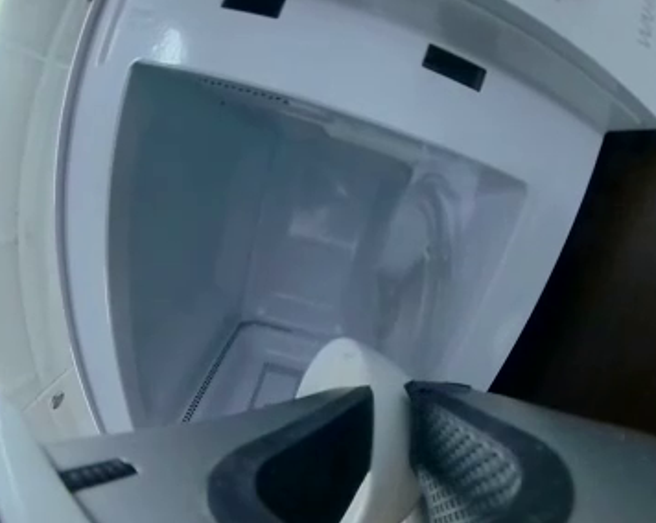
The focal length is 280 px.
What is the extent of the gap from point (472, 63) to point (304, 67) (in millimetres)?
62

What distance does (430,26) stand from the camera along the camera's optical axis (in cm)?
7.4

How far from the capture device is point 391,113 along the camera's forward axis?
0.09 metres

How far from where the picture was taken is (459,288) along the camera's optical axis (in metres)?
0.14

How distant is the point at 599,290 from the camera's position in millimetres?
89

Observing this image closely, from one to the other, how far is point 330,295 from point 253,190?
0.636 ft

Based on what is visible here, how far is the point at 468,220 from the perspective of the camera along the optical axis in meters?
0.14

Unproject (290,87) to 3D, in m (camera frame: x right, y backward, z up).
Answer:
(-0.016, -0.091, 0.062)

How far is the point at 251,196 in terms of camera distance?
324 mm

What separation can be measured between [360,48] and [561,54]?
0.228 feet

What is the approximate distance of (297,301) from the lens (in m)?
0.44

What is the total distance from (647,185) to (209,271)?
32.5cm

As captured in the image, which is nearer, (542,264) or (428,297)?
(542,264)

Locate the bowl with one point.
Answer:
[391,446]

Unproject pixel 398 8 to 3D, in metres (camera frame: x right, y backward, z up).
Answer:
(0.019, -0.071, 0.086)

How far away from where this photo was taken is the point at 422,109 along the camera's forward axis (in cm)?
8.8

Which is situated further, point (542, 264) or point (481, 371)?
point (481, 371)
